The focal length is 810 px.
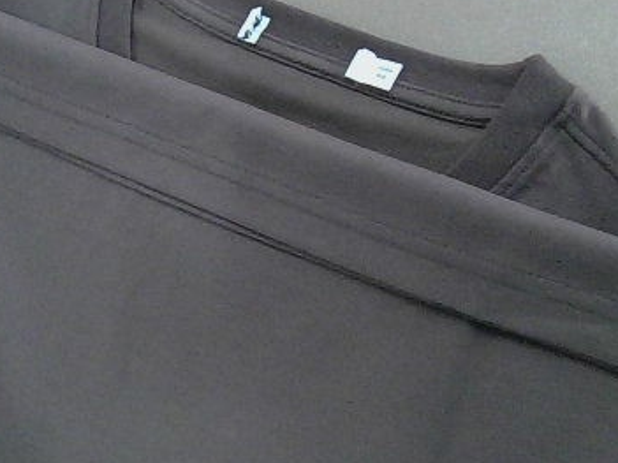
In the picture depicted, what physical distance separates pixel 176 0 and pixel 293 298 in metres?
0.134

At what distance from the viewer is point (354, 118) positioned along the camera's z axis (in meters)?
0.316

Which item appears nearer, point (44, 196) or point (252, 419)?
point (252, 419)

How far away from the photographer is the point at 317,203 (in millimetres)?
312

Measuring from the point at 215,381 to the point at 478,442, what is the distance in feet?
0.321

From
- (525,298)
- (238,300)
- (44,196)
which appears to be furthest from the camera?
(44,196)

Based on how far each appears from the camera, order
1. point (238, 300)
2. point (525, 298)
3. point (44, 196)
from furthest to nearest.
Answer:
point (44, 196), point (238, 300), point (525, 298)

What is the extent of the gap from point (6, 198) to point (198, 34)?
0.107 meters

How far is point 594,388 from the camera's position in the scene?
280 mm

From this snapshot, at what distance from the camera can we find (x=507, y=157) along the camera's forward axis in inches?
11.83

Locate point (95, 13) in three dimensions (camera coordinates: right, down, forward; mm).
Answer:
(-91, -93, 344)

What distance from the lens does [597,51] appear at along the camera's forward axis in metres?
0.301

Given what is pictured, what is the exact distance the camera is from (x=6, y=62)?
349 mm

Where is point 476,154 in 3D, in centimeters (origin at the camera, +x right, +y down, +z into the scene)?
(6.1, -2.8, 30.3)

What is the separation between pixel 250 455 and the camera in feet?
0.983

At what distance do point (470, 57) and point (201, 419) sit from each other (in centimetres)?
17.0

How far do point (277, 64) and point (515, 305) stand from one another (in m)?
0.131

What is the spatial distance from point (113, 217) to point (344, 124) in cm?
10.0

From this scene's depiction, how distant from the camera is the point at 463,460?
28.4cm

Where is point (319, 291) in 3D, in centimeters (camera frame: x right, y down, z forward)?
(0.4, 2.3, 30.6)

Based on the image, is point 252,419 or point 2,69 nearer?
point 252,419

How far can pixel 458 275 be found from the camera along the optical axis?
29.6cm

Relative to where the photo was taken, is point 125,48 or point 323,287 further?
point 125,48
